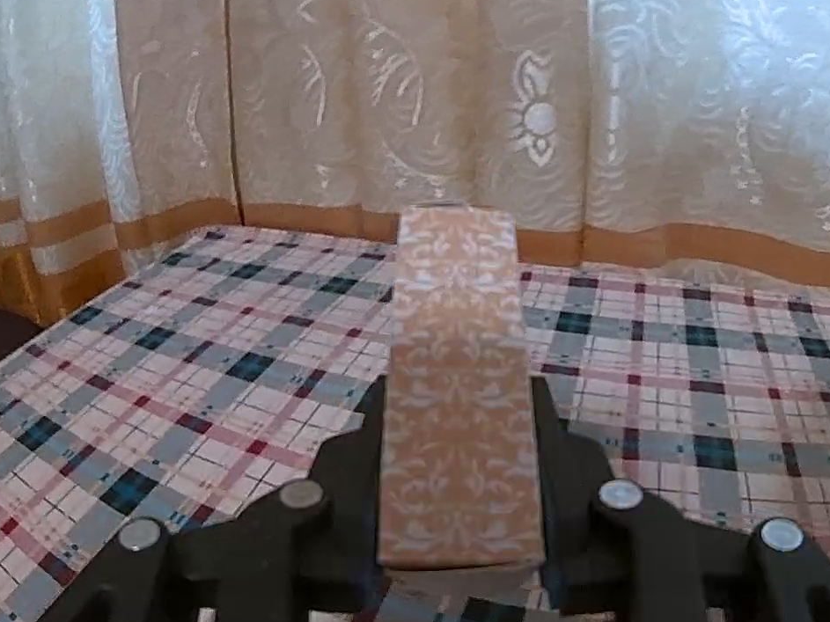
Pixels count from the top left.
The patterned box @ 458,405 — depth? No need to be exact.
9 cm
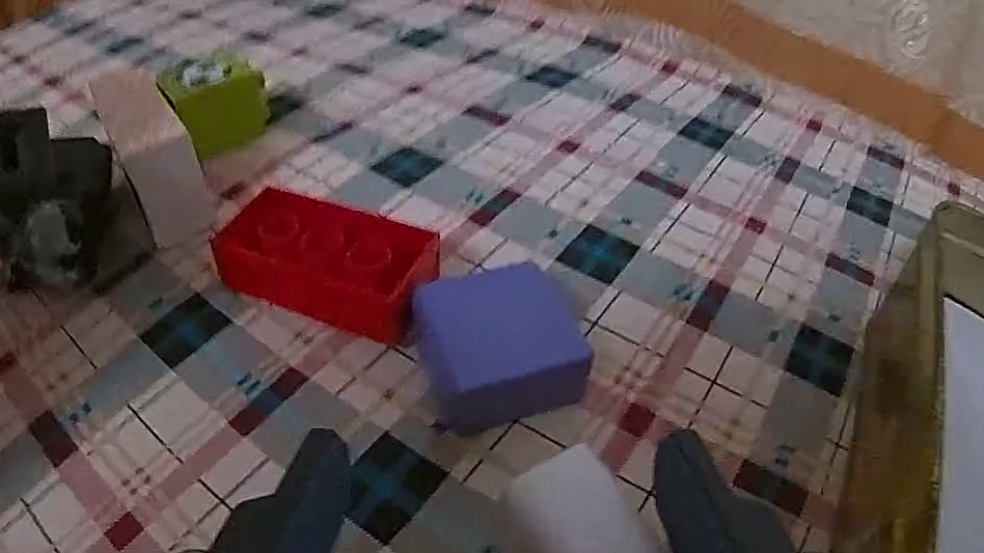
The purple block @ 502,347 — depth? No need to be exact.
16 cm
